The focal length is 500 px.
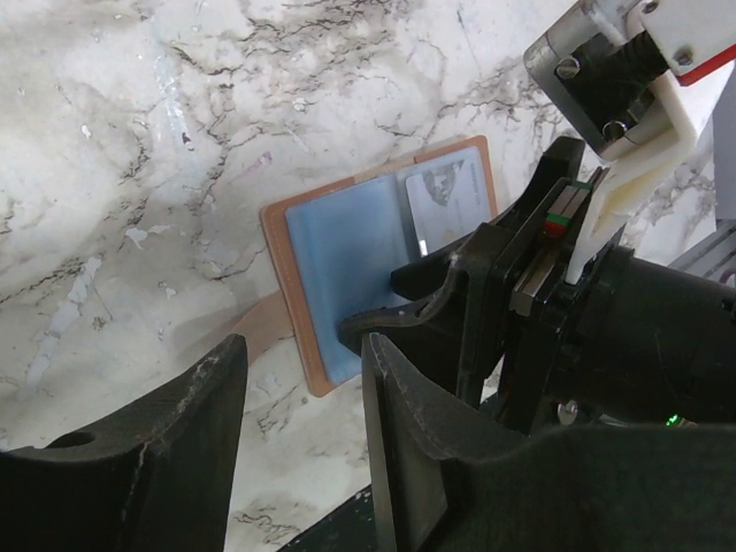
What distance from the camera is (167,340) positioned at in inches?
8.22

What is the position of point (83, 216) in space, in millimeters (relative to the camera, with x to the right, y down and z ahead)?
(-110, -23, 184)

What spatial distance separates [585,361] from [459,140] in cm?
18.4

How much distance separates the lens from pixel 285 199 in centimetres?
24.0

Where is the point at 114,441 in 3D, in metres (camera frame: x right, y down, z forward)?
(-0.036, 0.024, 0.068)

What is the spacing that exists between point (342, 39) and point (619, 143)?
16.6 centimetres

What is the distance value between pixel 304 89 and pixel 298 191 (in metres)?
0.050

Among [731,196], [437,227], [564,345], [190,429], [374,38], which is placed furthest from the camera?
[731,196]

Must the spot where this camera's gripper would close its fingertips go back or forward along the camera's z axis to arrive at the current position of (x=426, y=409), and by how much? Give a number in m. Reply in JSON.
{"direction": "back", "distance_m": 0.060}

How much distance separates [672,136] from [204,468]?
0.434 ft

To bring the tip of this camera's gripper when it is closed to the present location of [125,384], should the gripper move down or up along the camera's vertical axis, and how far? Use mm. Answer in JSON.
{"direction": "down", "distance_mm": 25}

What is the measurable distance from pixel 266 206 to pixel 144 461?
0.183 metres

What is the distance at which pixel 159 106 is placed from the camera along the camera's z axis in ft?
0.653

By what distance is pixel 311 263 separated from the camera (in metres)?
0.249

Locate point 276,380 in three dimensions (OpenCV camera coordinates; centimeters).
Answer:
(-4.6, 5.2, 24.5)

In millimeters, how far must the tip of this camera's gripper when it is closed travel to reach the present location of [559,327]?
75

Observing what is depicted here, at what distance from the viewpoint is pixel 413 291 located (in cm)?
27.4

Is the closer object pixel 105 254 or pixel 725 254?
pixel 105 254

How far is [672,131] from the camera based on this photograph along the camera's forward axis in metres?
0.128

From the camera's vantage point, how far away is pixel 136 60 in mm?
192

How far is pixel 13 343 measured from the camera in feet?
0.565

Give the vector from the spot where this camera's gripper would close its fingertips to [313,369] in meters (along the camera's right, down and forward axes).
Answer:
(-0.011, 0.028, 0.110)

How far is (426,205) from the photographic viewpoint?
0.968ft

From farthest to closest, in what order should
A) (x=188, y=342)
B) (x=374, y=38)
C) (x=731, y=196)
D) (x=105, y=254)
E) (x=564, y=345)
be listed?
1. (x=731, y=196)
2. (x=374, y=38)
3. (x=188, y=342)
4. (x=105, y=254)
5. (x=564, y=345)

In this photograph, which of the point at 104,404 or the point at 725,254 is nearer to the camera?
the point at 104,404

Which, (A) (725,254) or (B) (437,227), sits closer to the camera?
(B) (437,227)

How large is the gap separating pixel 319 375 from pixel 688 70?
0.656 feet
